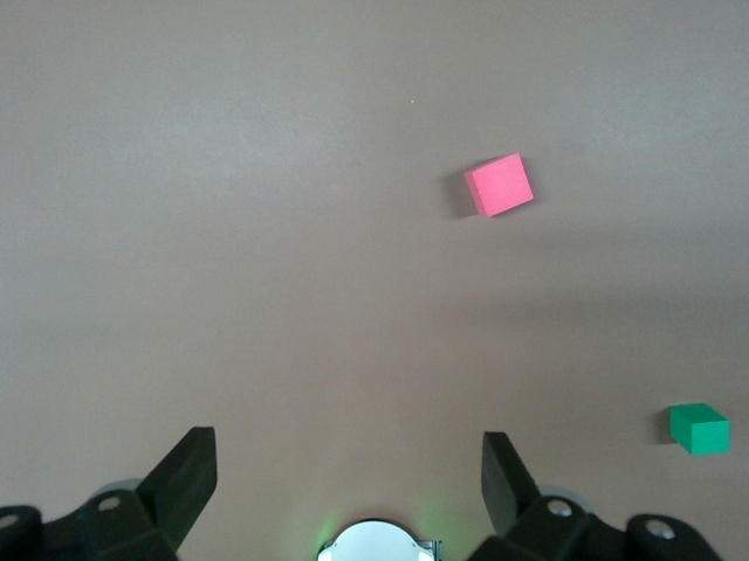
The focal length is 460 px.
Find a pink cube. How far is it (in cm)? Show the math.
Location: (497, 184)
Opposite edges: (473, 195), (525, 175)
Apparent size = sqrt((525 - 473)^2 + (195 - 175)^2) = 56 px
Physical size ≈ 6.6 cm
Distance = focal length * physical size / apparent size = 460 * 6.6 / 56 = 54.2 cm
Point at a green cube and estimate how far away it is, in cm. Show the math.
Location: (700, 429)
Opposite edges: (699, 403), (699, 454)
Apparent size = 454 - 403 = 51 px
Physical size ≈ 7.1 cm
Distance = focal length * physical size / apparent size = 460 * 7.1 / 51 = 64.0 cm
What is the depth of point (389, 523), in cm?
72.2
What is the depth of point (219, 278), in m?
0.648
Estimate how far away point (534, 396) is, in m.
0.670
